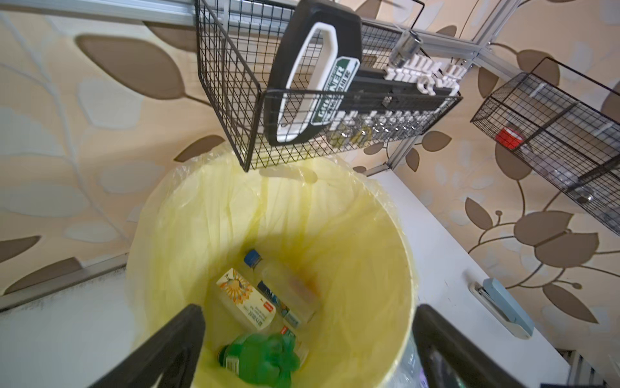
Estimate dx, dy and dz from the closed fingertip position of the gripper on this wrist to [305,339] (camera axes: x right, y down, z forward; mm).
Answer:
(-5, 194, 294)

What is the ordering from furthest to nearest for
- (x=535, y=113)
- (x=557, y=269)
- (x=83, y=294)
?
1. (x=557, y=269)
2. (x=535, y=113)
3. (x=83, y=294)

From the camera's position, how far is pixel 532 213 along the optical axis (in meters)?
0.61

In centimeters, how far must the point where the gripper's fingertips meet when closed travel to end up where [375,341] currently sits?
17.7

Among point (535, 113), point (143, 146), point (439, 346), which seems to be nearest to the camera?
point (439, 346)

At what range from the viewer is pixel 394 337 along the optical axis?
0.666 feet

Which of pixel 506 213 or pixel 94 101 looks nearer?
pixel 94 101

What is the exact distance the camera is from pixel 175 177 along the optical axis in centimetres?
20.9

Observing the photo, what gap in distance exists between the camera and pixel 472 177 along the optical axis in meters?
0.70

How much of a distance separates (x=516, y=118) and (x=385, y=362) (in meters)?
0.60

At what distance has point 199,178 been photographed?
0.24m

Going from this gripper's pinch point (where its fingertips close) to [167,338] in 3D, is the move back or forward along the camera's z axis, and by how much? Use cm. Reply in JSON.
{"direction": "back", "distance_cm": 2.2}

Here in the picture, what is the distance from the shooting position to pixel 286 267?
0.46 m

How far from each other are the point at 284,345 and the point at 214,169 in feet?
0.82

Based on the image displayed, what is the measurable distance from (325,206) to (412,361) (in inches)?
15.26

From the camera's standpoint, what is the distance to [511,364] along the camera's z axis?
0.52 metres

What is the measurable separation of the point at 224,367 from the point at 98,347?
0.21 m

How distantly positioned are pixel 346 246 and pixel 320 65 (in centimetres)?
24.9

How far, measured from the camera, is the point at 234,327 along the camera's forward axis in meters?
0.37

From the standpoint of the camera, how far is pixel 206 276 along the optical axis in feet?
1.16

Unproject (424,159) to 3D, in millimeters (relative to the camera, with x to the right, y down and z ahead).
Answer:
(434, -121, 817)

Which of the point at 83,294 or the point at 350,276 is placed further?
the point at 83,294

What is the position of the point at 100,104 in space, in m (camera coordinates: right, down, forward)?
(-0.244, -0.098, 0.253)

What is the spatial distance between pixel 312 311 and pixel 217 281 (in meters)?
0.19

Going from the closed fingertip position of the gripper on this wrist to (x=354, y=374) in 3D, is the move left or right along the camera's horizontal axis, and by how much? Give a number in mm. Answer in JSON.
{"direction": "right", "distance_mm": 45}

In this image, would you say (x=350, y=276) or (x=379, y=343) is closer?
(x=379, y=343)

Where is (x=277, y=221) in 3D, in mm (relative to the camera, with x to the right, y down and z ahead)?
(-60, 48, 405)
